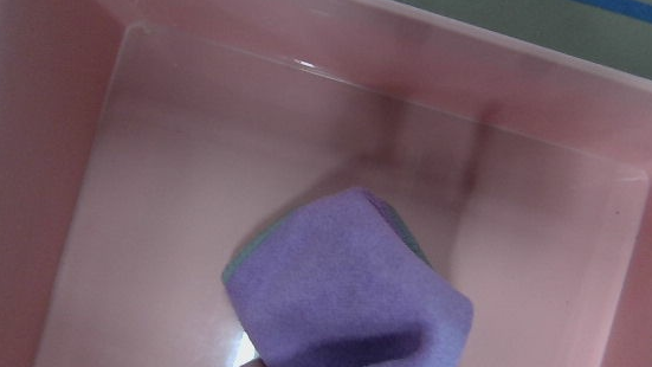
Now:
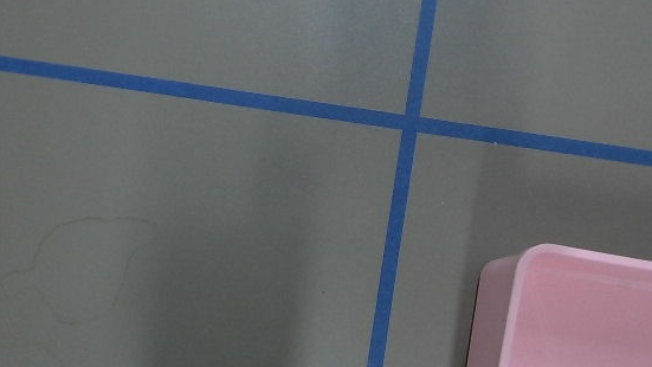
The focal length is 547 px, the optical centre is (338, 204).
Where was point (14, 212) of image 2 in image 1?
out of view
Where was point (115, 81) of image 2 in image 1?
out of view
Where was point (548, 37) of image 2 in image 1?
out of view
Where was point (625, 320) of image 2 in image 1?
[282, 104]
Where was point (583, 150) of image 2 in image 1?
out of view
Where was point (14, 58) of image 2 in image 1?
out of view
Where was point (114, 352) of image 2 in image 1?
out of view
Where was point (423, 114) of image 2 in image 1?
out of view
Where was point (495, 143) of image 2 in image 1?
out of view
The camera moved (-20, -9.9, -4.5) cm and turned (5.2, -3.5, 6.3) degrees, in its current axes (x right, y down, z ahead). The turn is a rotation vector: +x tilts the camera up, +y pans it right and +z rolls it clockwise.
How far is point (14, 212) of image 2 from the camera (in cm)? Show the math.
Match in image 1: out of view, so can't triangulate
Depth by eye ~ 36.3 cm
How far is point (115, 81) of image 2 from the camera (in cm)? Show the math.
Match in image 1: out of view, so can't triangulate
Depth by eye ~ 36.8 cm
